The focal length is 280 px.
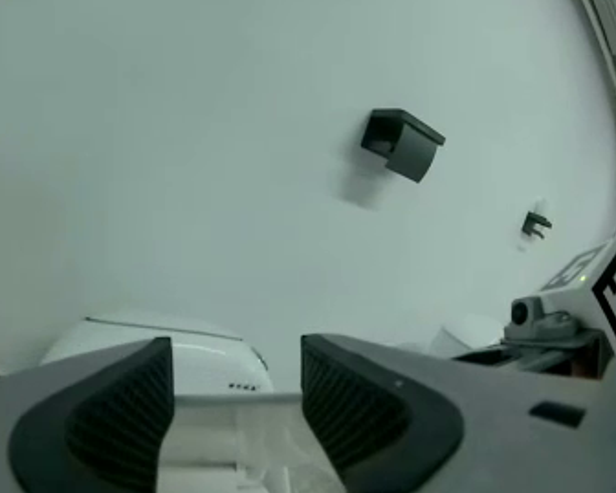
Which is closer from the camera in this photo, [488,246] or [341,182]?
[341,182]

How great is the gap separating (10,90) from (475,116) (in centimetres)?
125.4

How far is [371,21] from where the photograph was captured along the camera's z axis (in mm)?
548

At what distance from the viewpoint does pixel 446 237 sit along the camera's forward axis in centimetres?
96.3

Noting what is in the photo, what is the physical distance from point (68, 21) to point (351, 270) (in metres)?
0.916

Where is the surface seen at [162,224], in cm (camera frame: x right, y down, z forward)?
(-31.3, -4.3, 54.1)

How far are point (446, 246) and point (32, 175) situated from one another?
1219mm

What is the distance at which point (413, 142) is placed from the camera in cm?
61.8

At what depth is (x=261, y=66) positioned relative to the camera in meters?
0.495

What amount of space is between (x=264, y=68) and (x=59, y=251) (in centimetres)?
61.3

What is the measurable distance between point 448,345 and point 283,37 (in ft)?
3.250

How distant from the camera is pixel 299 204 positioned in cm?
66.6

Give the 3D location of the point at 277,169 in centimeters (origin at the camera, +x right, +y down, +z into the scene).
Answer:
(-6.5, -17.3, 60.6)

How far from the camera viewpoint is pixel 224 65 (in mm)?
462

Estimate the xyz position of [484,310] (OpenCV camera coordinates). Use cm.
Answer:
(88.8, 33.2, 134.3)

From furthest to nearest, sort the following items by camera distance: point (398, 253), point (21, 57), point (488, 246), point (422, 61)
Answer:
1. point (488, 246)
2. point (398, 253)
3. point (422, 61)
4. point (21, 57)

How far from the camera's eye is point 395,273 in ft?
3.004

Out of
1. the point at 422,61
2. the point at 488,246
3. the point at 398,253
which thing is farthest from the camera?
the point at 488,246

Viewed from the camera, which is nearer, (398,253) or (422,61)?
(422,61)

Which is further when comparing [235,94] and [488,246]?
[488,246]

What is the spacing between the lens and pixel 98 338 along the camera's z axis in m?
0.301

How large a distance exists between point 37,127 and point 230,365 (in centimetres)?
57.9

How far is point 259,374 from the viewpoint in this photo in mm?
428
